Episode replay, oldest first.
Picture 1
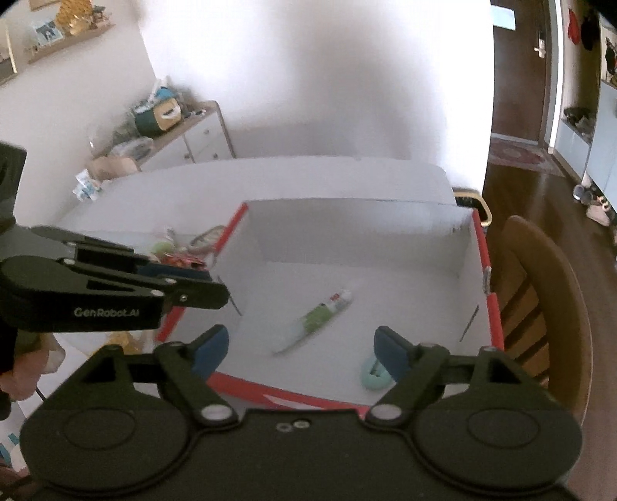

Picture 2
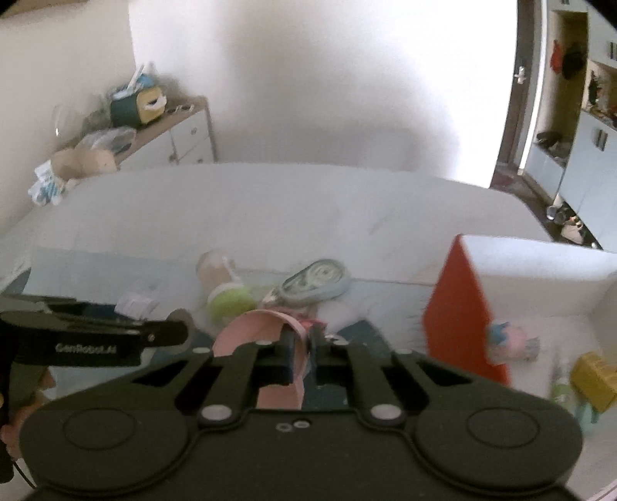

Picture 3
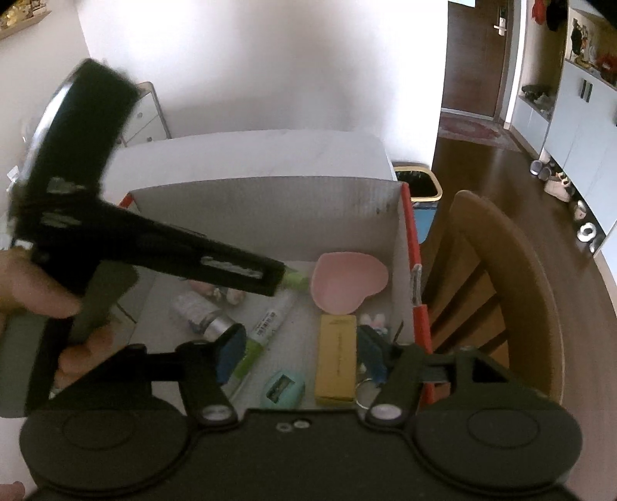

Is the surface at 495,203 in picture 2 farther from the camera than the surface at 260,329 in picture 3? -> yes
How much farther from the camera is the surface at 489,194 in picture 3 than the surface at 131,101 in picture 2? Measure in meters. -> 0.934
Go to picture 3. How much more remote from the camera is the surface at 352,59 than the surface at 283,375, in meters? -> 0.574
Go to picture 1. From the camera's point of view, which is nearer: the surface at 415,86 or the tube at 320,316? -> tube at 320,316
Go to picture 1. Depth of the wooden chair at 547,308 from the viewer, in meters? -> 0.289
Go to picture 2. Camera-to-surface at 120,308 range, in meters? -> 0.247
